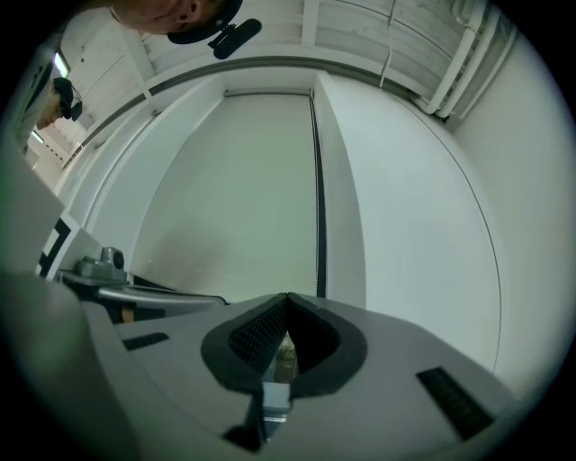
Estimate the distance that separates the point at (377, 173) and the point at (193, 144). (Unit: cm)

83.5 cm

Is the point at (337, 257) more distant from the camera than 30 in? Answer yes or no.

No

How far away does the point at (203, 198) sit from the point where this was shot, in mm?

454 mm

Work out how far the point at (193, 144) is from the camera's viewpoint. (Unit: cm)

56.3 cm

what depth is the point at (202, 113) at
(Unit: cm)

63.1 cm

